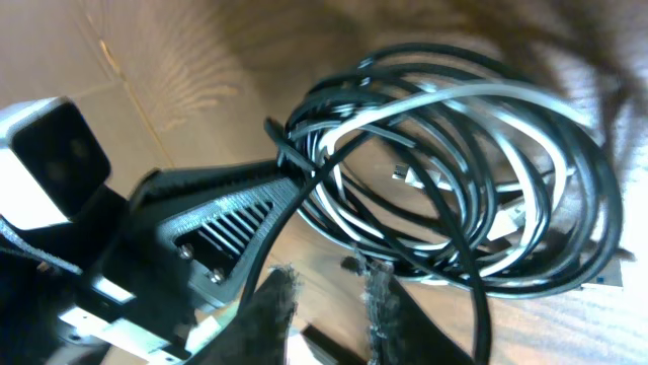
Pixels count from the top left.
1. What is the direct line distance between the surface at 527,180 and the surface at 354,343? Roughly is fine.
37 cm.
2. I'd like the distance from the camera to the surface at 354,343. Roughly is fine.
43 cm.
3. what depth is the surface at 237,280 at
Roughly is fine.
17 cm.
